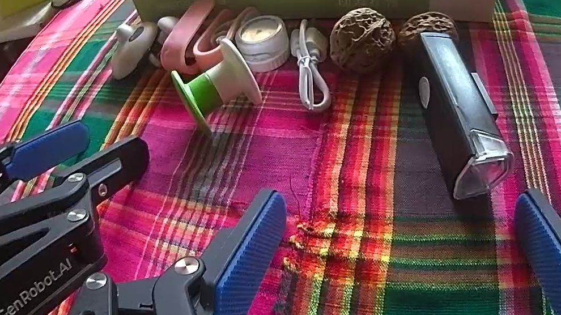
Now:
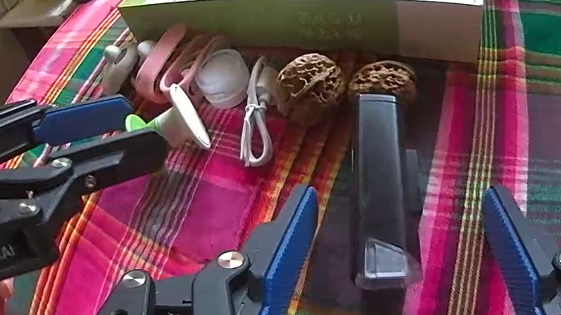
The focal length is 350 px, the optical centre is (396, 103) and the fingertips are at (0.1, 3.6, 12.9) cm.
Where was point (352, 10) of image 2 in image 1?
out of view
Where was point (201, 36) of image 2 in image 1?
[228, 10]
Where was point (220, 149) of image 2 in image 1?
[270, 105]
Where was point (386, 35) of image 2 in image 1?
[418, 1]
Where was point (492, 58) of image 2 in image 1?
[502, 19]
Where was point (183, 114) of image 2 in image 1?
[239, 64]
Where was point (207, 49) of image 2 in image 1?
[240, 18]
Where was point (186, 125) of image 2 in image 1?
[243, 75]
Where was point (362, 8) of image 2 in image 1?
out of view
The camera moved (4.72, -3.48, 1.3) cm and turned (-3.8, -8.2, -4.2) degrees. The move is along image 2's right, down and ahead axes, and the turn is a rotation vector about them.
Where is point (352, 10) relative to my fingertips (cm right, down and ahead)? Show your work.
Same point in image 1: out of view, so can't triangulate
Depth by eye ~ 15.4 cm
Right of the camera = (x - centre x) * depth / focal length = (352 - 396) * 15.4 / 350 = -1.9 cm
Down from the camera = (y - centre y) * depth / focal length = (10 - 103) * 15.4 / 350 = -4.1 cm
From the fingertips = (right, down, depth) - fingertips = (-1.9, -4.1, 15.4) - (0.1, 3.6, 12.9) = (-2.0, -7.7, 2.5) cm
Is that point where the fingertips would close? no
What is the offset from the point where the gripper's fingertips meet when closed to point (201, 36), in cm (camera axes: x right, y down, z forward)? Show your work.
Same point in image 1: (228, 10)
Lens distortion: too large to triangulate
Depth by eye ~ 18.3 cm
Right of the camera ~ -11.7 cm
Down from the camera ~ -4.0 cm
From the fingertips = (right, down, depth) - fingertips = (-11.7, -4.0, 18.3) - (0.1, 3.6, 12.9) = (-11.8, -7.6, 5.4) cm
Is that point where the fingertips would close? no
